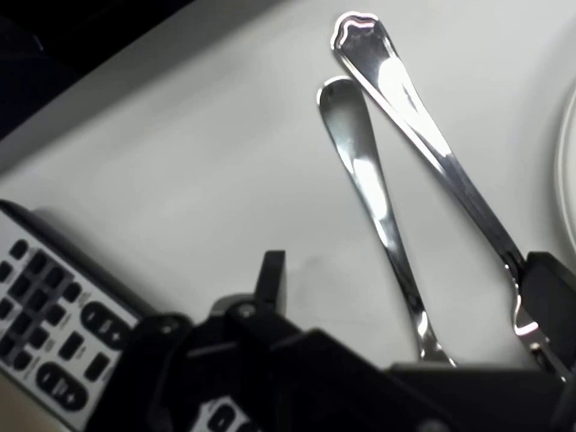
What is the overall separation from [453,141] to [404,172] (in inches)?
0.92

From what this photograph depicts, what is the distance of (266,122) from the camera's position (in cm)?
18.6

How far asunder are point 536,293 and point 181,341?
116mm

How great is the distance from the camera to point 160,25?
0.640 ft

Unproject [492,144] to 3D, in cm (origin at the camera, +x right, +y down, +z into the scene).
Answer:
(8.2, -2.9, 17.1)

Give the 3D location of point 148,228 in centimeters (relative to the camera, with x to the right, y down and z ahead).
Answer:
(-5.9, 0.5, 19.1)

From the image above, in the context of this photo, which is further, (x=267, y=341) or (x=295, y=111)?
(x=295, y=111)

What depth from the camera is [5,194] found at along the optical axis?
202mm

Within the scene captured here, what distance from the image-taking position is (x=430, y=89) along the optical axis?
0.18m

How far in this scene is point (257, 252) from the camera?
0.603 feet

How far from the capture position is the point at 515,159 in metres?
0.17

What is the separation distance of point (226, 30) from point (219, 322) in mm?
130

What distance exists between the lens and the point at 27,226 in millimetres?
176

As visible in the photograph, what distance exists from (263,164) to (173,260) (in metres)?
0.06

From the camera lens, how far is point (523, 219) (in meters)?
0.17

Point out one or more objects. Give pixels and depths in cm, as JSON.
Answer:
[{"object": "silver spoon", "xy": [374, 192], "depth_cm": 17.8}, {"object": "remote", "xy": [36, 312], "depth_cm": 17.3}, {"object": "fork", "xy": [443, 156], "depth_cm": 17.4}]

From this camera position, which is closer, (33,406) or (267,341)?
(267,341)
